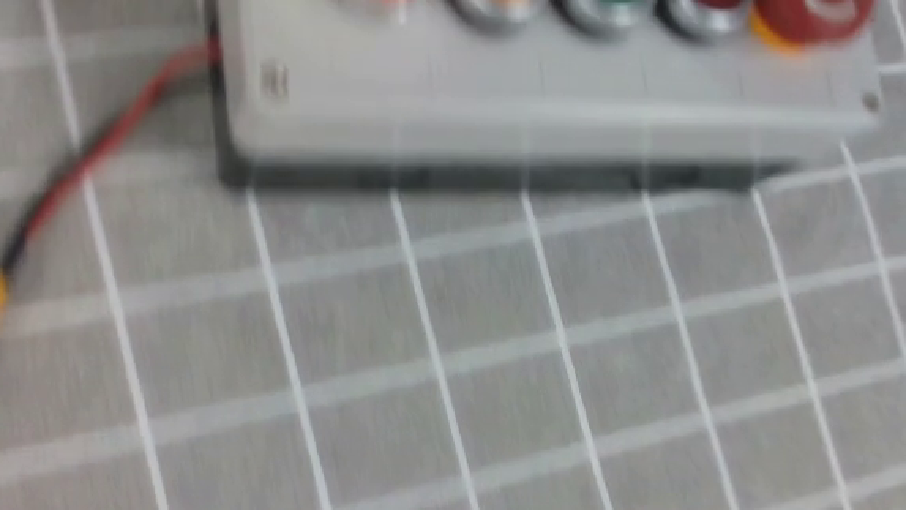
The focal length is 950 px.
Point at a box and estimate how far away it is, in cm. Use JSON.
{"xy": [527, 111], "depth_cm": 26.6}
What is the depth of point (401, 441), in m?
0.308
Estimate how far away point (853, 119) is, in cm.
29.8
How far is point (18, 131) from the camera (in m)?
0.290
